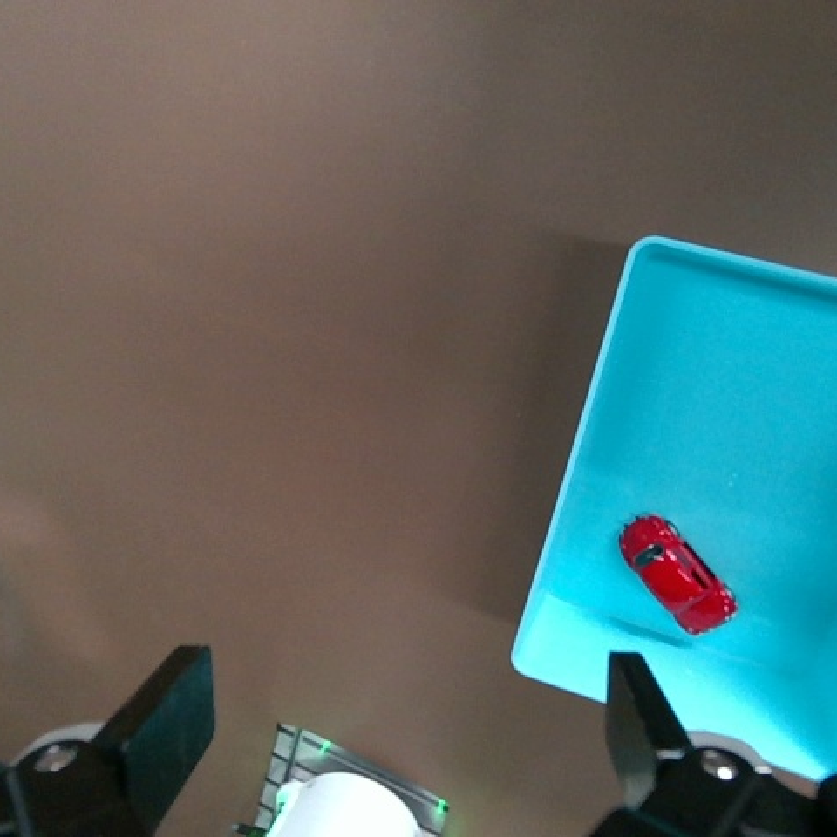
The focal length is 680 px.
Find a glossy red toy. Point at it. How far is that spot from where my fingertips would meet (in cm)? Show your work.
Where the fingertips would meet: pixel (415, 666), depth ≈ 16.4 cm
Glossy red toy: pixel (670, 567), depth ≈ 48.7 cm
Forward = object depth − fingertip depth = 48.7 − 16.4 = 32.3 cm
Right of the fingertips ≈ 16.3 cm
Down from the fingertips ≈ 4.6 cm
Distance = √(forward² + right² + down²) = √(32.3² + 16.3² + 4.6²) = 36.5 cm
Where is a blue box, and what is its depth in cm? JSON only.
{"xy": [813, 422], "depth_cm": 47.3}
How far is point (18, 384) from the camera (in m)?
0.649
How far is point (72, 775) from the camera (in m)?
0.103
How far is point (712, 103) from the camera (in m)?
0.448
